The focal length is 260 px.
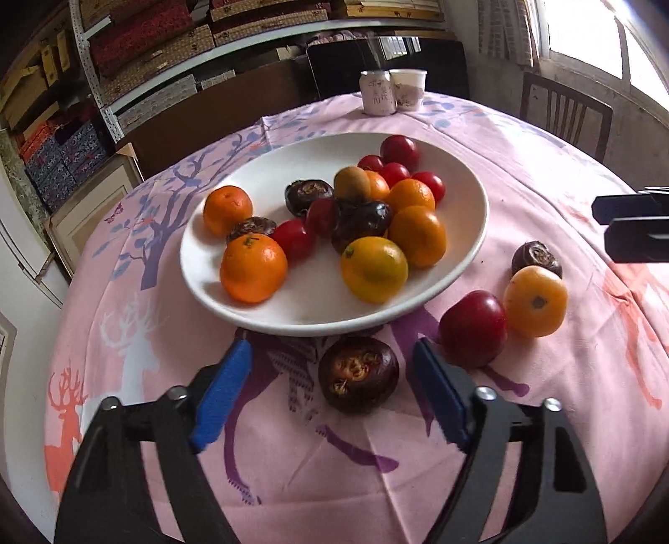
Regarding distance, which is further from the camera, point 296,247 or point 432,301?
point 296,247

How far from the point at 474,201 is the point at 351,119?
1.141 feet

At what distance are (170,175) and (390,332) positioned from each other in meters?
0.520

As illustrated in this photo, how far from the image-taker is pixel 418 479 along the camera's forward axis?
9.0cm

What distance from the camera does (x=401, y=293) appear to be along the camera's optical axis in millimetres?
146

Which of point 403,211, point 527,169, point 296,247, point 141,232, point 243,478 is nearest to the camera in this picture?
point 243,478

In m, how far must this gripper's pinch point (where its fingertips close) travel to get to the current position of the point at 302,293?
0.048

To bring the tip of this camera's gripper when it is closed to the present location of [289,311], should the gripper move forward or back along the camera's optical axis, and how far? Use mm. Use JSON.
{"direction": "forward", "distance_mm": 28}

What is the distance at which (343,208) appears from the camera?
6.45 inches

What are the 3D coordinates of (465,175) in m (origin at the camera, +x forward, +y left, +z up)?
(0.186, -0.114, 0.085)

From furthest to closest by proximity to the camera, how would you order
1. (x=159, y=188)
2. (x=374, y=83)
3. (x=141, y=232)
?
(x=159, y=188)
(x=374, y=83)
(x=141, y=232)

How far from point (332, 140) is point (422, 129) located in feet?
0.546

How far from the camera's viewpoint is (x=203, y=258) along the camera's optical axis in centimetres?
18.9

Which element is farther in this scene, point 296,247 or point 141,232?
point 141,232

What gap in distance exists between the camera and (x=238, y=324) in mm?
129

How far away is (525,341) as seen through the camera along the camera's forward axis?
0.121 metres

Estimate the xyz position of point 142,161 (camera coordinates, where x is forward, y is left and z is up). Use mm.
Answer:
(827, 833, 502)

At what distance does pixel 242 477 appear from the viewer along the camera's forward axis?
0.337ft

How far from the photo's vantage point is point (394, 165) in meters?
0.207

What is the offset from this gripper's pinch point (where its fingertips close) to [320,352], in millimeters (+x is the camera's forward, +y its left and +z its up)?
(17, 6, -11)

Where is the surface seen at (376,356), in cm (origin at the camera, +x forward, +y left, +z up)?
(12.0, -2.2, -3.9)

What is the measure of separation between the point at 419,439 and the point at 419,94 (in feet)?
1.726

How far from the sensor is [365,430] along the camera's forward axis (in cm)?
11.3

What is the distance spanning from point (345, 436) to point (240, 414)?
0.062 metres

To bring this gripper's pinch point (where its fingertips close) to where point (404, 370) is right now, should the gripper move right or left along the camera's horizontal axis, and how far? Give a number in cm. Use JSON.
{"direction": "right", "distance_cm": 4.1}

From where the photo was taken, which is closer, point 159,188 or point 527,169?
point 527,169

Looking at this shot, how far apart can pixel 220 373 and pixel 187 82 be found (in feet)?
4.141
